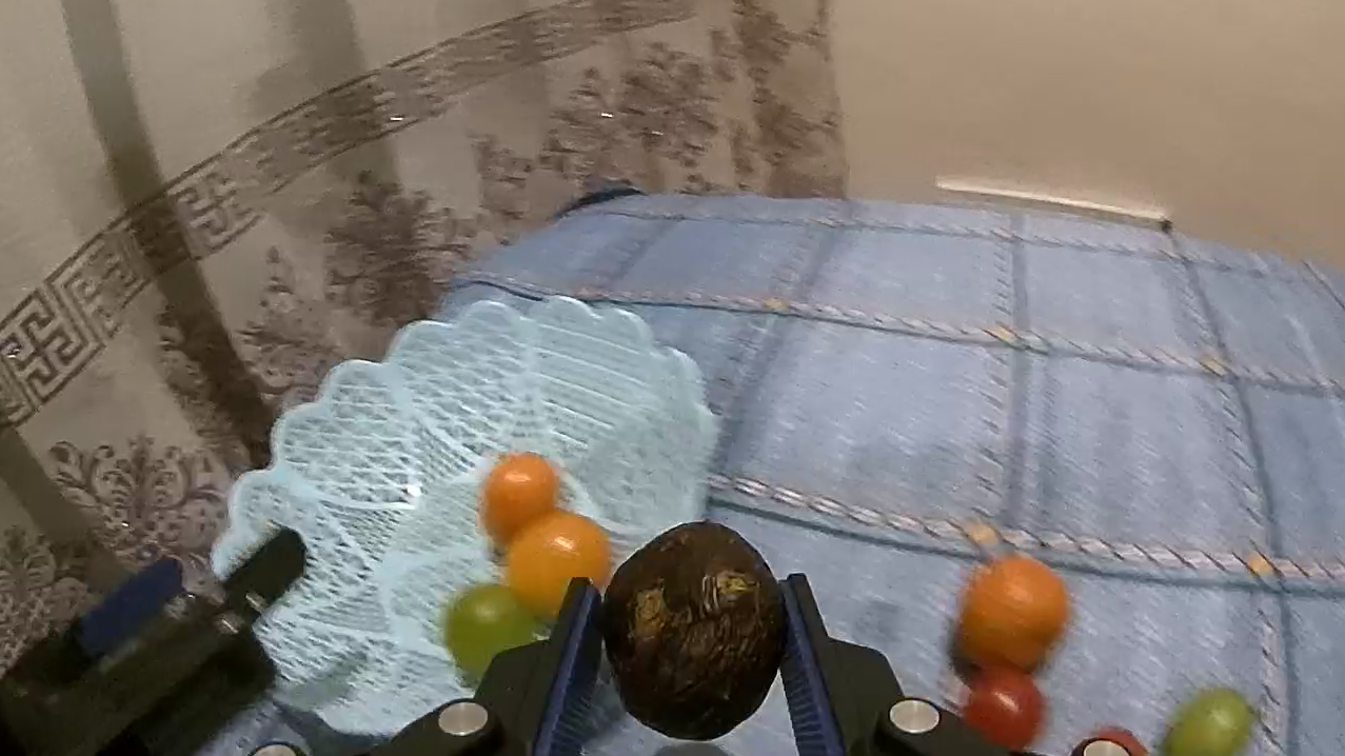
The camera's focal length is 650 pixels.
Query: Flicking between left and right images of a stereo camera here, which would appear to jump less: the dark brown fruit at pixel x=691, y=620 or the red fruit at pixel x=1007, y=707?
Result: The red fruit.
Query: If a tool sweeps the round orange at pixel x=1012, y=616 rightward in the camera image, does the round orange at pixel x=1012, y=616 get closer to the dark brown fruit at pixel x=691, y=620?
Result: No.
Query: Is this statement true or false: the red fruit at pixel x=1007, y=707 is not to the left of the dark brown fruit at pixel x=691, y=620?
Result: True.
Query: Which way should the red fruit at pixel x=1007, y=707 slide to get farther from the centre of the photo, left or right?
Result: Right.
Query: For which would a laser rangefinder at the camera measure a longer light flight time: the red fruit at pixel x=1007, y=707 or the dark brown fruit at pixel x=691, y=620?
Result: The red fruit.
